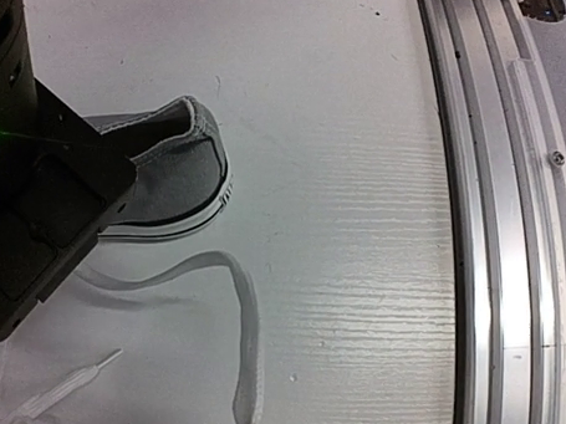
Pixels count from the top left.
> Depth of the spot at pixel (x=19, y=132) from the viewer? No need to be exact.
about 84 mm
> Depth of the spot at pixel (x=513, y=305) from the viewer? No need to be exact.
about 219 mm
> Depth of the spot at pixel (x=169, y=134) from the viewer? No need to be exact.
about 179 mm
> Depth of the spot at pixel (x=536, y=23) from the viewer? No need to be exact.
about 296 mm
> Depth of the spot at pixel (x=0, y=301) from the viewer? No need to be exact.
about 88 mm
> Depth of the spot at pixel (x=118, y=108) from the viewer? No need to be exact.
about 261 mm
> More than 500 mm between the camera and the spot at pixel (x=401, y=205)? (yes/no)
no
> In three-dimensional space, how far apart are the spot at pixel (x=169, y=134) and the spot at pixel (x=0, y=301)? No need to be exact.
about 109 mm
